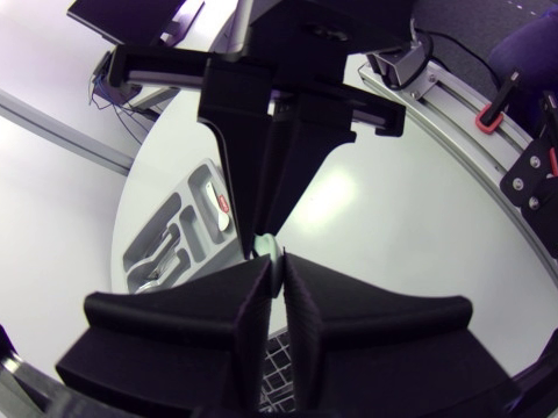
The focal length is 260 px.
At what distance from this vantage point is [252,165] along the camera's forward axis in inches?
4.39

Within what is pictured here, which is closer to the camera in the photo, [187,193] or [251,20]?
[251,20]

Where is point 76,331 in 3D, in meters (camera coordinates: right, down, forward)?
(-0.553, 0.351, 0.506)

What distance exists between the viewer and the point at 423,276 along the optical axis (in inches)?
11.07

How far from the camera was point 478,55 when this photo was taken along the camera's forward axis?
0.891 metres

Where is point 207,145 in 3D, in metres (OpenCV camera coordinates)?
(-0.167, -0.146, 0.586)

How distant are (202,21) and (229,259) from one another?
108.0 cm

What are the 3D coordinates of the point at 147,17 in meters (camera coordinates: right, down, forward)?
(-0.585, -0.825, 0.820)

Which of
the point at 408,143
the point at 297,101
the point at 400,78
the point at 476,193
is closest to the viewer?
the point at 297,101

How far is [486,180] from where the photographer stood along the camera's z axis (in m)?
0.240

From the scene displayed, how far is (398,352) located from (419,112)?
1.122 ft

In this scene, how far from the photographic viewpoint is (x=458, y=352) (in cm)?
3.4

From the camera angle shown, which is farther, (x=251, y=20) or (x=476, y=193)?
(x=476, y=193)

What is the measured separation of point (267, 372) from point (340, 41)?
10.79 inches

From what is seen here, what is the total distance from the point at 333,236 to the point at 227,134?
28.7cm

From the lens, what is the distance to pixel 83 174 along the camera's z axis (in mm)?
889

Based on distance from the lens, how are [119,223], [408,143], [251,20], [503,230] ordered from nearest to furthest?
[251,20] → [503,230] → [408,143] → [119,223]

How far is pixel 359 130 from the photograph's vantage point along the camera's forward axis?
38.2cm

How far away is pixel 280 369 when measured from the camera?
0.226 m

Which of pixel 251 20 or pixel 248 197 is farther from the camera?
pixel 248 197

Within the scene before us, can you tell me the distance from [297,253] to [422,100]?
28.6 cm

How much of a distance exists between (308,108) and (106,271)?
903 mm

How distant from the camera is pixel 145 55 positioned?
9.1 centimetres
